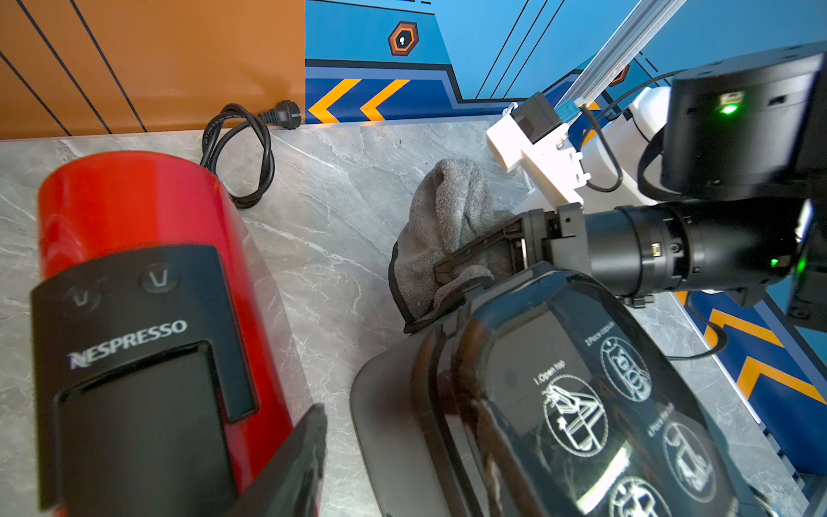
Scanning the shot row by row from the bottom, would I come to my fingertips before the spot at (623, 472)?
No
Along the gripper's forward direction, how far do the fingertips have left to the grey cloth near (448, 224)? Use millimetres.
145mm
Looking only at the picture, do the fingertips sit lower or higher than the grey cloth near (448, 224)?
Lower
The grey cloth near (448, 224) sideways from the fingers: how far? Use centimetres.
Right 3.3cm
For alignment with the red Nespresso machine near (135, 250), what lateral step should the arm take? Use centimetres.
Left 10.7cm
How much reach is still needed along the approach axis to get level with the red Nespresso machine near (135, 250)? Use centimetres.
4.1cm
